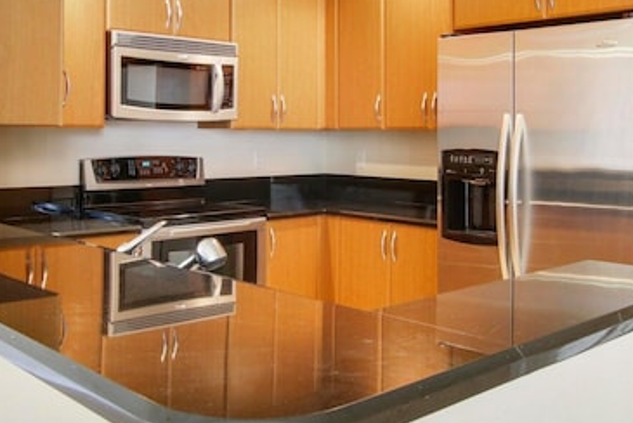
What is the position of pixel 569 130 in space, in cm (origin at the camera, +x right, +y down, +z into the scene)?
(98, -31, 290)

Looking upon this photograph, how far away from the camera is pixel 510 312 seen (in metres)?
1.08

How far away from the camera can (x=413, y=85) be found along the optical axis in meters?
3.88

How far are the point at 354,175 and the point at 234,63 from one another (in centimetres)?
118

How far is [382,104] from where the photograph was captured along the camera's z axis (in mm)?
4044

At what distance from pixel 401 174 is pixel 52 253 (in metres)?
2.96

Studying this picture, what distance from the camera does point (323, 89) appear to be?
433 centimetres

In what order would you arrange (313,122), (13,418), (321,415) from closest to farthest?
1. (321,415)
2. (13,418)
3. (313,122)

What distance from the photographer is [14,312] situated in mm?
1095

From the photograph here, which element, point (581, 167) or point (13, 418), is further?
point (581, 167)

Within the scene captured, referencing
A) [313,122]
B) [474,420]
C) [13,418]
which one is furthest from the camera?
[313,122]

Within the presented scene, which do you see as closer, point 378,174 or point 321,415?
point 321,415

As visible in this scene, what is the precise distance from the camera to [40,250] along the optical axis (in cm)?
169

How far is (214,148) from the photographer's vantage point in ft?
13.8

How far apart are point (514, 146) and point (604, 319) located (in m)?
2.10

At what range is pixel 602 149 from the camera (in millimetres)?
2821

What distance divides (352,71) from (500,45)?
1.22m

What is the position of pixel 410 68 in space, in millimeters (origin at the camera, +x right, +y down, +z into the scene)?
(489, -749, 3890)

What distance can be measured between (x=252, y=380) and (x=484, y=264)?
102 inches

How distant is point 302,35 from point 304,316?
3342mm

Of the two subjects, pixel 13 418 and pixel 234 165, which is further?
pixel 234 165

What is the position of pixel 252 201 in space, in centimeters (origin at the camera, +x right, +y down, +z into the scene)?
(-37, -6, 435)

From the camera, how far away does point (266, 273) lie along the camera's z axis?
377 cm
